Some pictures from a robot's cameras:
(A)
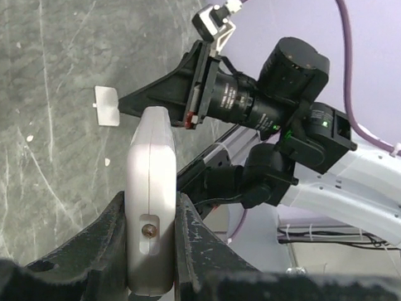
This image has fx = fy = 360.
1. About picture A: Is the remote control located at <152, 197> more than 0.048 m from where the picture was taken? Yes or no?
Yes
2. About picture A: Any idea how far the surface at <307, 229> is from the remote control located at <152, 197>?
0.818 m
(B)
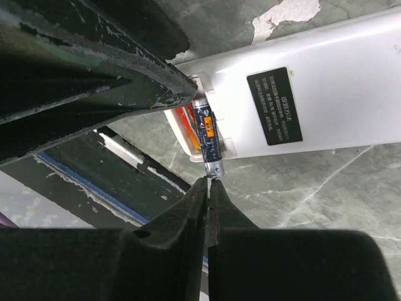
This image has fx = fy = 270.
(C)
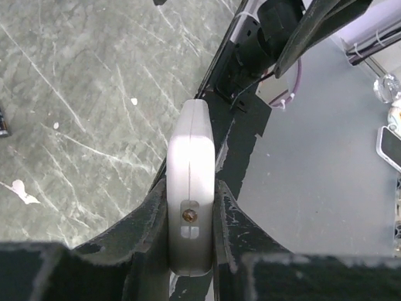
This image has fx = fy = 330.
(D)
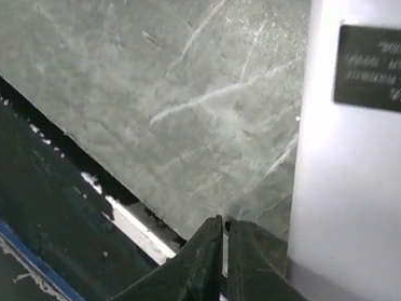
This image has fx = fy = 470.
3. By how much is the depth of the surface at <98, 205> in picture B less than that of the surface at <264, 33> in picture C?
0.236 m
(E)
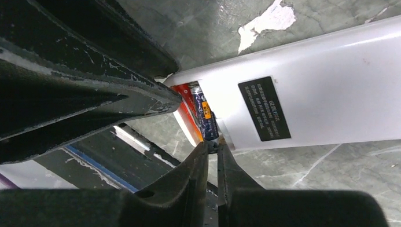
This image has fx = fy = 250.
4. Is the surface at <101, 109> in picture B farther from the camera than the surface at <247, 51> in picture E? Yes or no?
No
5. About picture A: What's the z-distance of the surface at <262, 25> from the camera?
0.767 m
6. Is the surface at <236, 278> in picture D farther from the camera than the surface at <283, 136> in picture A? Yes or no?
No
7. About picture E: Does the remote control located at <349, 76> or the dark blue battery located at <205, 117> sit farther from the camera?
The dark blue battery
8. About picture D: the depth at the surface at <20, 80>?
0.183 m
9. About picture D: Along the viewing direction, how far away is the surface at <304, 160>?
0.112 m
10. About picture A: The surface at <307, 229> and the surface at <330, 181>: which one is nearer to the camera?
The surface at <330, 181>
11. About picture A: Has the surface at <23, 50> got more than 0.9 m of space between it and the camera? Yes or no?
No
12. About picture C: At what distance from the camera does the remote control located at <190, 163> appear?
0.110 m
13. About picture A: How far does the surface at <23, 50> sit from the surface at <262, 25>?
0.543 m
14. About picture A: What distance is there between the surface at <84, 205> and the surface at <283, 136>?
0.257 m
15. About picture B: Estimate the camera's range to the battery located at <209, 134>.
0.134 m
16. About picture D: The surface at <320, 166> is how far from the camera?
0.109 m
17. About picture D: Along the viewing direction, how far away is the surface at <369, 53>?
0.095 m
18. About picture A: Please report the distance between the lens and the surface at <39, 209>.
0.338 m
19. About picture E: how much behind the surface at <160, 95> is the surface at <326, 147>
0.027 m
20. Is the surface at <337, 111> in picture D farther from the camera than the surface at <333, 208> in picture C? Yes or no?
No
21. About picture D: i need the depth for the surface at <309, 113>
0.107 m
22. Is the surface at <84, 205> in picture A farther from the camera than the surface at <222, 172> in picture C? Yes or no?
No
